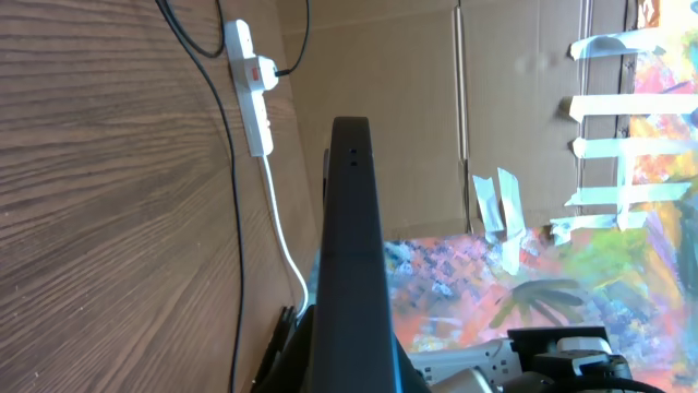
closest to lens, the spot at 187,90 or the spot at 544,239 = The spot at 187,90
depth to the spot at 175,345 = 33 centimetres
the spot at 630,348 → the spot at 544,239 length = 50 centimetres
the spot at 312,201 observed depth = 101 centimetres
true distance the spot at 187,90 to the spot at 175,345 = 27 centimetres
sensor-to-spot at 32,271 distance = 20 centimetres
